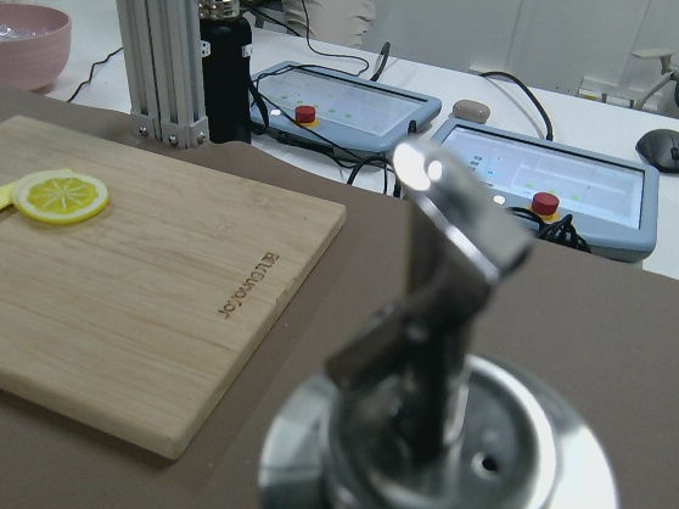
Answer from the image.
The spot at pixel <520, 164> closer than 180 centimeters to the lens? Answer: Yep.
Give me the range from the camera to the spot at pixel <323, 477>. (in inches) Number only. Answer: 6.9
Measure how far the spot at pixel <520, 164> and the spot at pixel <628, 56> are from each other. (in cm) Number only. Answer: 167.9
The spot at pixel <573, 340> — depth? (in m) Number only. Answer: 0.371
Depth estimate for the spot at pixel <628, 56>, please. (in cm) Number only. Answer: 206.2
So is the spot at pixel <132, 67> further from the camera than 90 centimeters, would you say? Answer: Nope.
